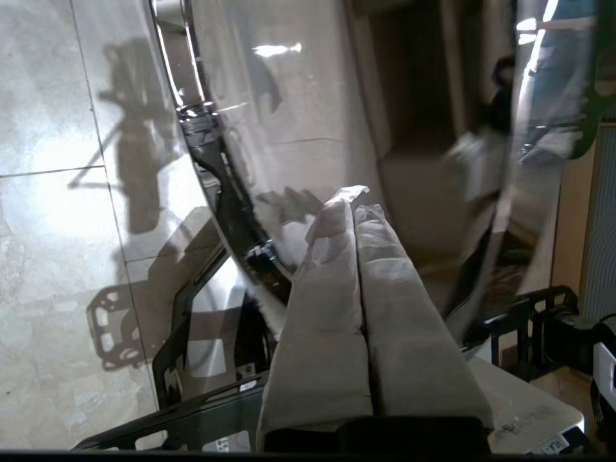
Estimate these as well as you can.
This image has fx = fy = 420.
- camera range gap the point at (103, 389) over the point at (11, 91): 16.6 cm
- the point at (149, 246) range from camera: 90.9 cm
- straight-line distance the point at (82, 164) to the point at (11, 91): 16.8 cm
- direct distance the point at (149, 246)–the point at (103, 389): 33.8 cm
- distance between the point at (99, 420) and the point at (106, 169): 56.3 cm
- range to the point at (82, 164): 82.4 cm
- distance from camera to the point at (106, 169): 84.2 cm
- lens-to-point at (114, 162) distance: 84.5 cm
